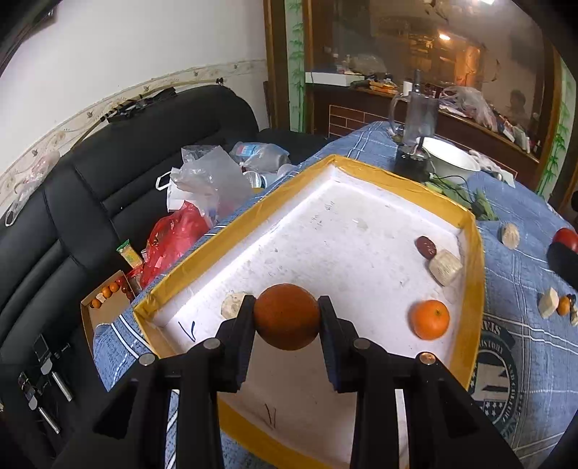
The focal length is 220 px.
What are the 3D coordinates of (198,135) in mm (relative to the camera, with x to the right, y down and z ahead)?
(-382, -470, 826)

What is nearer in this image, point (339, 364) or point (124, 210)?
point (339, 364)

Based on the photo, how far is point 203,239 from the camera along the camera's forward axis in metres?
0.246

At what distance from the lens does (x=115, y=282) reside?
55.2 cm

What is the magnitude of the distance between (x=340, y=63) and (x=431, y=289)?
1.271 metres

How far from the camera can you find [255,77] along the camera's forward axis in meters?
1.160

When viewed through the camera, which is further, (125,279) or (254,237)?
(125,279)

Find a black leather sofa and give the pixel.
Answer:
(90, 202)

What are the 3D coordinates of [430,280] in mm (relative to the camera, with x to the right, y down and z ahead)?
(151, 38, 197)

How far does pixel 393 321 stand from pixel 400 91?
988mm

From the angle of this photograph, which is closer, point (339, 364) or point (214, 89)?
point (339, 364)

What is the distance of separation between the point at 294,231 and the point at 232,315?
0.121m

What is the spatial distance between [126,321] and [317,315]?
0.189 meters

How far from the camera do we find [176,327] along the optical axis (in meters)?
0.164

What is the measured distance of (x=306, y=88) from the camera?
0.953m

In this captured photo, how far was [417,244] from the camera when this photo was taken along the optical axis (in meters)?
0.226

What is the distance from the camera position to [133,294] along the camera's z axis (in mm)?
524

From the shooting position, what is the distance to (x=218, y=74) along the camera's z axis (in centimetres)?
95.8
